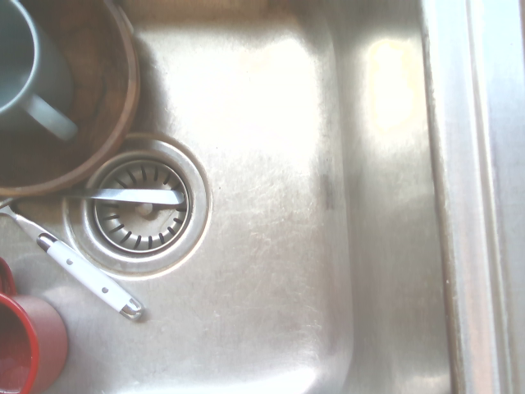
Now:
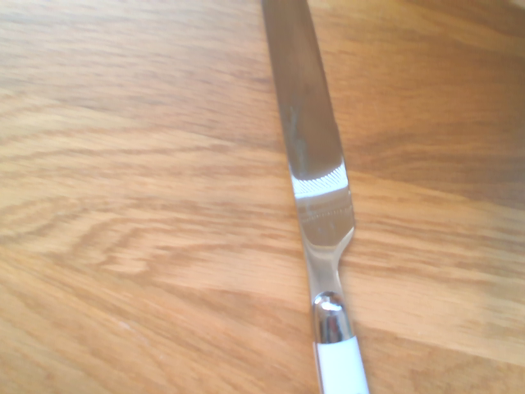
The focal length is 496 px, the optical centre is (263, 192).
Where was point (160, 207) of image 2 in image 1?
out of view
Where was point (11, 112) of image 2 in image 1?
out of view
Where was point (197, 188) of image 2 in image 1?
out of view
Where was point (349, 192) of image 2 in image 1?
out of view
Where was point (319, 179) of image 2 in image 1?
out of view
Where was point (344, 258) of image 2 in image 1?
out of view
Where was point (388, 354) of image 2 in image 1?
out of view
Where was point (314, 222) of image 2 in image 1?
out of view
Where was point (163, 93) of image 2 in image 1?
out of view
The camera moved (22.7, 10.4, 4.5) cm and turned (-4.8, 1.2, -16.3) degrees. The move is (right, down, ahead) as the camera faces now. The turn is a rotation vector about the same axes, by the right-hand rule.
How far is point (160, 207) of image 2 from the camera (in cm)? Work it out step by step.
In image 1: out of view, so can't triangulate
Estimated depth ≈ 16.5 cm
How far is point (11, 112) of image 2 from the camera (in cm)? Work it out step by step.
In image 1: out of view, so can't triangulate
Estimated depth ≈ 16.5 cm
